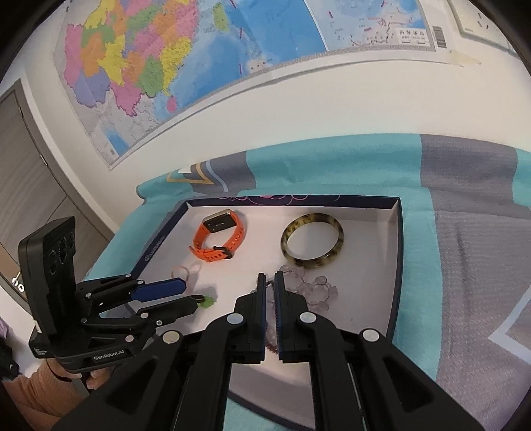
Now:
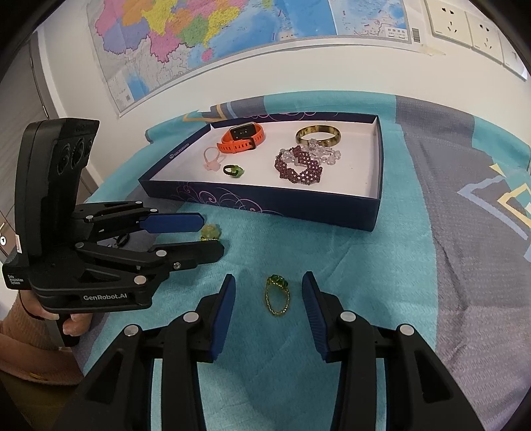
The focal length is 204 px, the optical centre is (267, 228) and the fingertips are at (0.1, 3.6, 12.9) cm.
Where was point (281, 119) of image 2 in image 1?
[263, 203]
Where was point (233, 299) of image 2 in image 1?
out of view
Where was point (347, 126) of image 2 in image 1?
[354, 213]
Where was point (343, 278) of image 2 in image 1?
out of view
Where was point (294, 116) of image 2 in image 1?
[279, 200]
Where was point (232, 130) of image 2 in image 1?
[205, 222]
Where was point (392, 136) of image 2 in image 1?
[419, 224]
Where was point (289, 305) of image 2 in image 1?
out of view
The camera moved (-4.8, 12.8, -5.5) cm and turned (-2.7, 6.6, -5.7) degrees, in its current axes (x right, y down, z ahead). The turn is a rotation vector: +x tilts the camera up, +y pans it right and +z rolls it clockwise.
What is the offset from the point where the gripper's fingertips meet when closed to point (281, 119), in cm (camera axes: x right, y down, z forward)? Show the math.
Same point in image 1: (263, 203)
Lens distortion: too large to triangulate
Depth by eye ≈ 28.3 cm
Right of the camera ≈ 2.2 cm
Down from the camera ≈ -17.1 cm
Offset = (right, down, depth) - fingertips = (2.2, -17.1, 28.3) - (0.1, 3.6, 12.9) = (2.1, -20.7, 15.4) cm
Between the fingers? no
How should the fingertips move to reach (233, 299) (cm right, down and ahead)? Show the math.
Same point in image 1: out of view, so can't triangulate
Depth by eye ≈ 11.2 cm
Right of the camera ≈ -2.0 cm
Down from the camera ≈ 4.1 cm
Offset = (right, down, depth) - fingertips = (-2.0, 4.1, 11.2) - (0.1, 3.6, 12.9) = (-2.1, 0.5, -1.7) cm
Between the fingers? maybe
